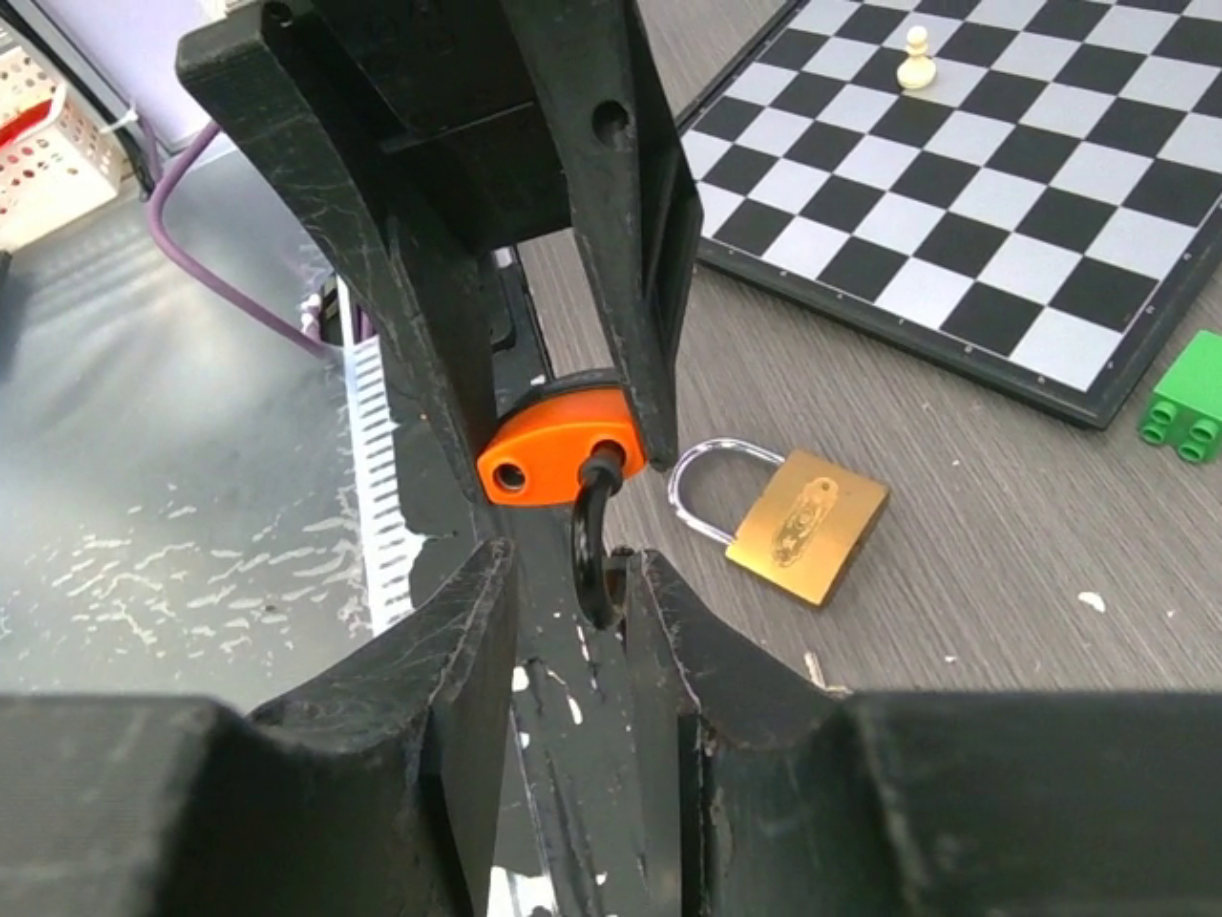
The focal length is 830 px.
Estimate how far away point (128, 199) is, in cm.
73.8
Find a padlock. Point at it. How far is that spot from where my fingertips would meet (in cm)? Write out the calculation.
Where the fingertips would meet: at (569, 555), depth ≈ 14.9 cm
Padlock: at (804, 530), depth ≈ 37.5 cm
Forward = object depth − fingertip depth = 37.5 − 14.9 = 22.6 cm
Right of the fingertips ≈ 10.2 cm
Down from the fingertips ≈ 1.4 cm
Distance = √(forward² + right² + down²) = √(22.6² + 10.2² + 1.4²) = 24.8 cm
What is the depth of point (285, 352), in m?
0.57
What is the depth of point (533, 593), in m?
0.42
